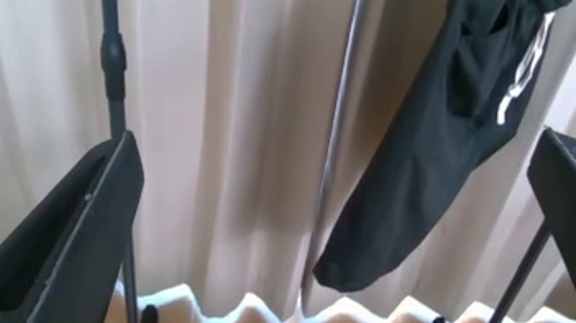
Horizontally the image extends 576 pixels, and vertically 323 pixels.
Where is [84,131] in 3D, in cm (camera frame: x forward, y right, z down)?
(110.8, -41.4, -6.1)

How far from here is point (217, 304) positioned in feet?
4.369

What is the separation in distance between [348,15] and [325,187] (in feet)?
1.167

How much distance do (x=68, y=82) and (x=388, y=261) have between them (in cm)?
69.2

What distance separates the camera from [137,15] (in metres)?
0.899

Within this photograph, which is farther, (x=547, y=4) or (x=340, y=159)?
(x=340, y=159)

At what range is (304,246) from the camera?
1.206 metres

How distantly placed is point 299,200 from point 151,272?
0.448m

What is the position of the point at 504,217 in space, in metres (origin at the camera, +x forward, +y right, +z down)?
(1.192, 0.485, 0.124)

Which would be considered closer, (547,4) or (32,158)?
(547,4)

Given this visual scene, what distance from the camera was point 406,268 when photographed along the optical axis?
131.6 cm

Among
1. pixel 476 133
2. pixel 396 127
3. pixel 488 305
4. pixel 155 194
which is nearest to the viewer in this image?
pixel 396 127

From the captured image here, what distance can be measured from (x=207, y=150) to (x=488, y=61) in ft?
2.079

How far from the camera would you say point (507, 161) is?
3.642 feet

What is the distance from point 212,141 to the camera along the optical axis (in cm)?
107.8

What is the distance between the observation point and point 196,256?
1291 millimetres

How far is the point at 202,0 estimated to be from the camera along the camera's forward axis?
2.972 feet

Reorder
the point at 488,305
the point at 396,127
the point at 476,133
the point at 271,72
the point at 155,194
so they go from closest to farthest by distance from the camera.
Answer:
the point at 396,127 → the point at 476,133 → the point at 271,72 → the point at 155,194 → the point at 488,305

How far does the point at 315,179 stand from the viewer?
1105mm

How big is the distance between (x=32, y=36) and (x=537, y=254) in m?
0.998

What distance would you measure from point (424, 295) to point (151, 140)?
843 mm

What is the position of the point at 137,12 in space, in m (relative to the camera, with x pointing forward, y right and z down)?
(0.894, -0.247, -0.246)

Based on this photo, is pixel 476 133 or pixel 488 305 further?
pixel 488 305
